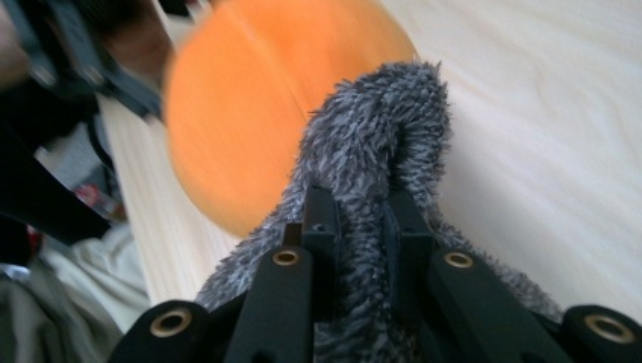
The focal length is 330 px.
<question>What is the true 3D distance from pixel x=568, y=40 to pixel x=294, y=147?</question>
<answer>about 175 mm</answer>
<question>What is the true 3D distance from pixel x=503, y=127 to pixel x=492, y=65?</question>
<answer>about 44 mm</answer>
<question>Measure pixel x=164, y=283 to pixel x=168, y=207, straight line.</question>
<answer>about 51 mm</answer>
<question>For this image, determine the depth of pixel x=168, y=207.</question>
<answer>about 220 mm</answer>
